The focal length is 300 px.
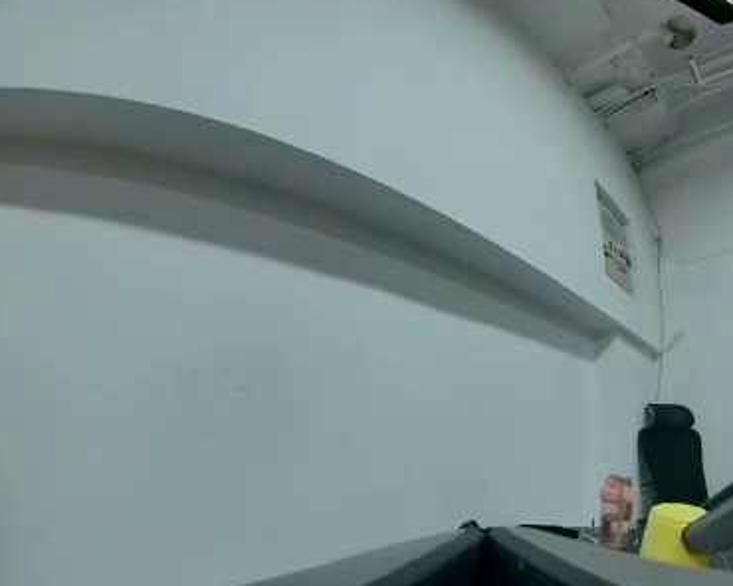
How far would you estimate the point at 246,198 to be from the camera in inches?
27.42

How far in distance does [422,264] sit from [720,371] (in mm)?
1771

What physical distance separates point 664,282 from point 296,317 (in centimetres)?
213.0

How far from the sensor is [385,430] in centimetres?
64.1

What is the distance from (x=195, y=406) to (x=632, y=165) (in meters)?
2.859

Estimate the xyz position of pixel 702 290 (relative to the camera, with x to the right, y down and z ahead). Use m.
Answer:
(1.934, -0.172, 1.085)

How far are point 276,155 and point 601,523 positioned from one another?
3.429 ft

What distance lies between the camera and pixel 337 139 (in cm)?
62.1

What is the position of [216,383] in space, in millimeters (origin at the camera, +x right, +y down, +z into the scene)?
(-289, 154, 562)

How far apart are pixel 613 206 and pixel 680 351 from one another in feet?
3.206

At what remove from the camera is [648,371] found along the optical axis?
3.669ft

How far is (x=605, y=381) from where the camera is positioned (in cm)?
99.9

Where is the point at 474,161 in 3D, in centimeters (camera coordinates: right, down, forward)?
(26.9, -37.3, 78.7)

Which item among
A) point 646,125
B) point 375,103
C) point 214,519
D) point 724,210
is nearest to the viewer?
point 214,519

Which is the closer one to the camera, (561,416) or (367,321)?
(367,321)

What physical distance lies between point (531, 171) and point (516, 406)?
810 millimetres

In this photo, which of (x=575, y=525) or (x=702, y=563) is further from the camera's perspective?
(x=575, y=525)

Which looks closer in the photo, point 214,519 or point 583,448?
point 214,519

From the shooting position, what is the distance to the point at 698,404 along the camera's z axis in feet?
2.939

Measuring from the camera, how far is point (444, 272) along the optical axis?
0.848 m

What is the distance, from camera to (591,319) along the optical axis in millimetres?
1004

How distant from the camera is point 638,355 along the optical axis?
1.091 m

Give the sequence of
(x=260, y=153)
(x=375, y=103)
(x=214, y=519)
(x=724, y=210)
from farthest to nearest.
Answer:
1. (x=724, y=210)
2. (x=375, y=103)
3. (x=260, y=153)
4. (x=214, y=519)
